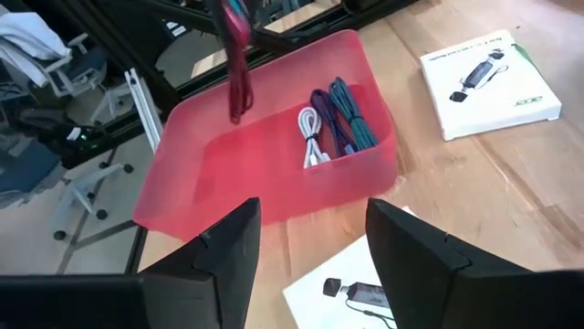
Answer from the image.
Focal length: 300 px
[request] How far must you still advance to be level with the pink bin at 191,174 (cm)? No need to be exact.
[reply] ~25 cm
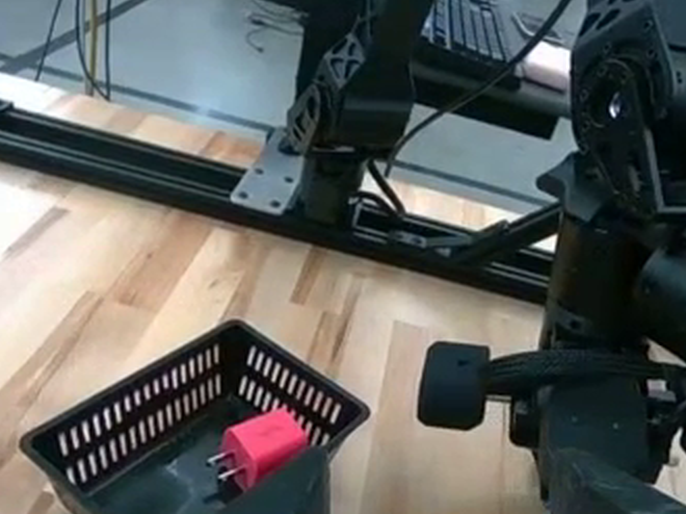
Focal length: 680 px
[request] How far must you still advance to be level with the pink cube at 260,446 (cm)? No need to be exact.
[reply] ~25 cm
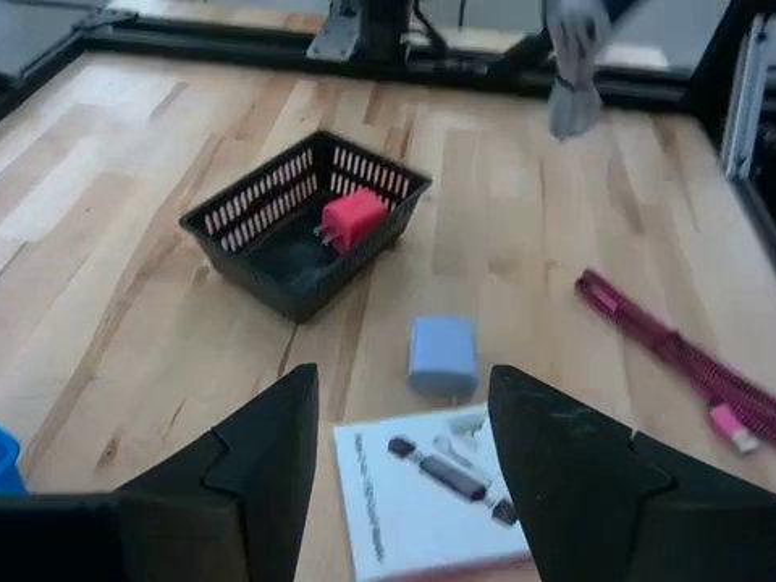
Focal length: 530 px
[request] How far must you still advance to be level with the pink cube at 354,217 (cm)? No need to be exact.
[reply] ~29 cm
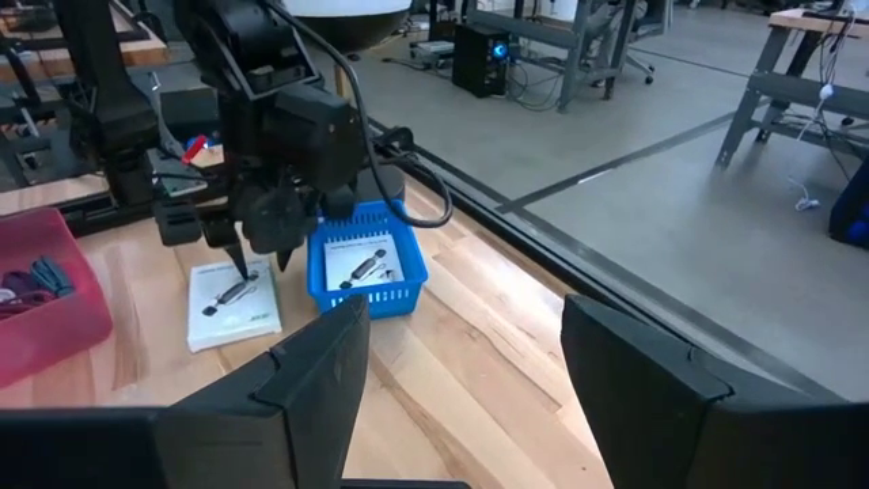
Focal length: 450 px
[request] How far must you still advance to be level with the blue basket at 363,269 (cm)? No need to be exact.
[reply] ~35 cm
